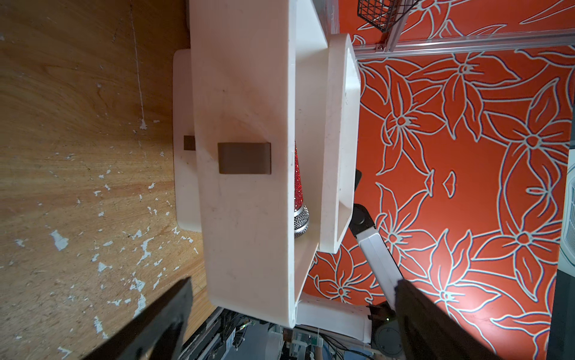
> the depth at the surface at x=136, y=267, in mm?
264
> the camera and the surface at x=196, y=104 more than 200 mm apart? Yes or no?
No
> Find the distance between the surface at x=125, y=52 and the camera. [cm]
23
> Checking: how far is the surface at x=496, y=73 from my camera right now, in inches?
25
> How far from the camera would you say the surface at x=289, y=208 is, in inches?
6
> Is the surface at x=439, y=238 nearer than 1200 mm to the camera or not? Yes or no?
Yes
